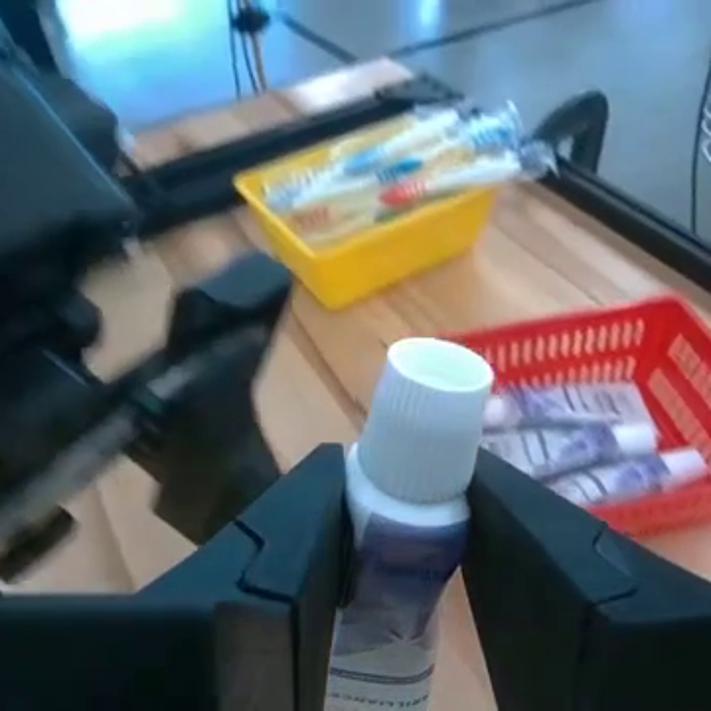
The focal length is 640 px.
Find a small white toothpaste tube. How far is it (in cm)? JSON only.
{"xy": [415, 453], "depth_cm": 8.6}
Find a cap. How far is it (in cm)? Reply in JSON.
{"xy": [682, 461], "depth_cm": 30.0}
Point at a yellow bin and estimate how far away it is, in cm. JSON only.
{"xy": [344, 269], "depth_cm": 39.4}
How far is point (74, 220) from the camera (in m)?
0.113
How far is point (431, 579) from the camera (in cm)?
8.9
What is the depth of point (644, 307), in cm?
32.8
